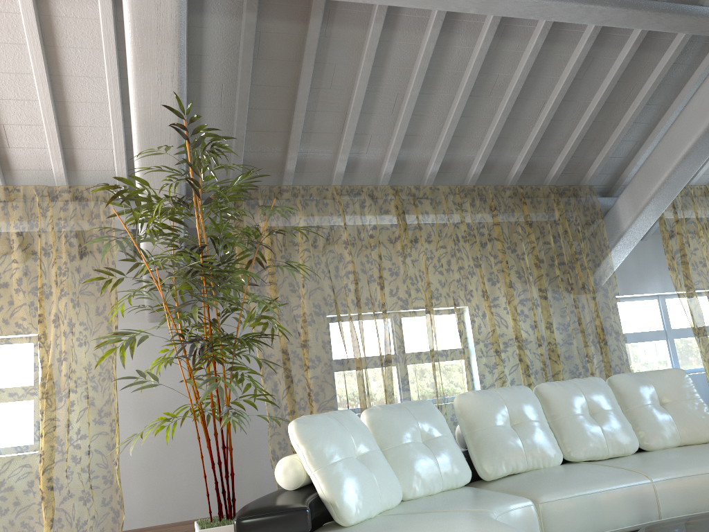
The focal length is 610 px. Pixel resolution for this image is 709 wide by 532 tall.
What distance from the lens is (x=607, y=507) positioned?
2.52 meters

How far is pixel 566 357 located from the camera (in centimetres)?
1043

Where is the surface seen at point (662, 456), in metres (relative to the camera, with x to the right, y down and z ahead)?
(1.49, 0.92, 2.97)

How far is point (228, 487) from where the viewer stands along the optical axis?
3276mm

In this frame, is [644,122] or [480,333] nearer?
[644,122]

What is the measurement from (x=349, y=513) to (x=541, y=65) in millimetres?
3885

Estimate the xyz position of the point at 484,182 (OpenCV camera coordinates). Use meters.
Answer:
(1.21, -0.78, 5.74)

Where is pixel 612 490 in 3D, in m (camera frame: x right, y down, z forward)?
(1.07, 0.93, 2.55)

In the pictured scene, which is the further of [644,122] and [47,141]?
[644,122]

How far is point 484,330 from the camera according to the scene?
10.3 metres

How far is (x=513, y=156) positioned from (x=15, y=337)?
30.6 feet

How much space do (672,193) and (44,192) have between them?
33.9 ft

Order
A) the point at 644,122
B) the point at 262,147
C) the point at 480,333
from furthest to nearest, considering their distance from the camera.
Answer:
the point at 480,333, the point at 644,122, the point at 262,147

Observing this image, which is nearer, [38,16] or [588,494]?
[588,494]

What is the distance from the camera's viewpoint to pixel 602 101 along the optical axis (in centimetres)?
518

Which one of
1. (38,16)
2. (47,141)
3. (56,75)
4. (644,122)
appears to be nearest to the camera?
(38,16)

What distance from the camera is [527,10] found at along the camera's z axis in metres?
4.09

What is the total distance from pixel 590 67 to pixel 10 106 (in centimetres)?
431

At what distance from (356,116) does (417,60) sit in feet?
2.00

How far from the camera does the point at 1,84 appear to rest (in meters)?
3.94

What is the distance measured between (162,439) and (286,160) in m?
2.52

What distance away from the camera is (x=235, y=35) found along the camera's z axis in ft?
13.3

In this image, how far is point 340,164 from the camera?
506 centimetres
